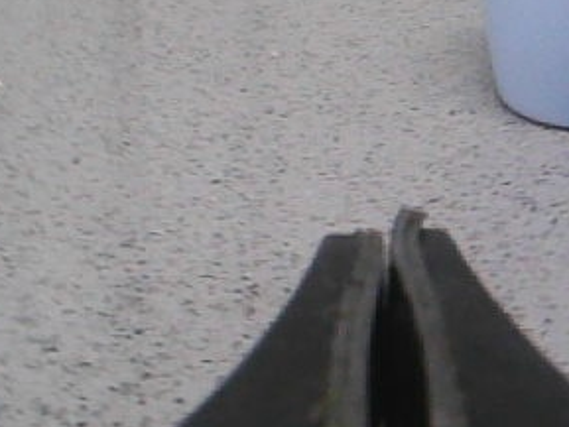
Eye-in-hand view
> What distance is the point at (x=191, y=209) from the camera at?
11.4 in
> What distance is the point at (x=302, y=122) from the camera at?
13.1 in
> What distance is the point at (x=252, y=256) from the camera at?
10.6 in
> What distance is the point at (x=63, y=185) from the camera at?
12.1 in
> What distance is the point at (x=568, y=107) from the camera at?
12.3 in
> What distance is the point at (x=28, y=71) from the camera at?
15.0 in
